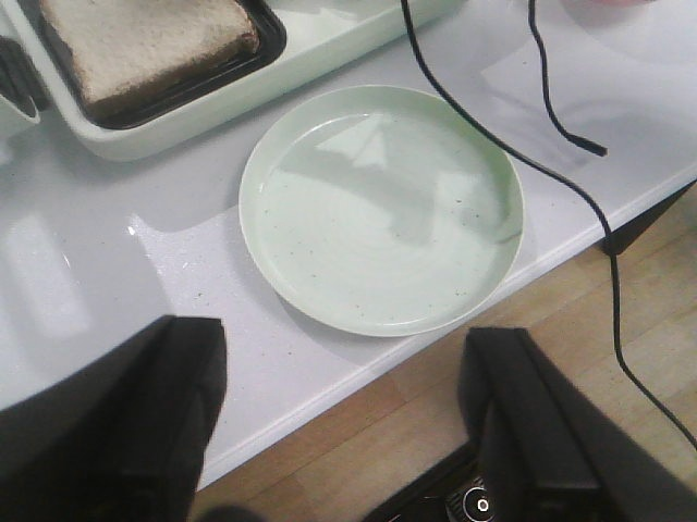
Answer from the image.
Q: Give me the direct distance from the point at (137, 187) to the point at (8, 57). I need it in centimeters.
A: 10.5
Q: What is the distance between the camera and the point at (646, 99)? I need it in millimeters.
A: 415
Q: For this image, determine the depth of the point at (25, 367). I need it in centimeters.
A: 31.5
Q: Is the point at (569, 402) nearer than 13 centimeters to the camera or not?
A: Yes
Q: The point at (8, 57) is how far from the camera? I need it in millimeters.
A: 300
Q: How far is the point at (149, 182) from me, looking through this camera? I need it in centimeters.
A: 36.8
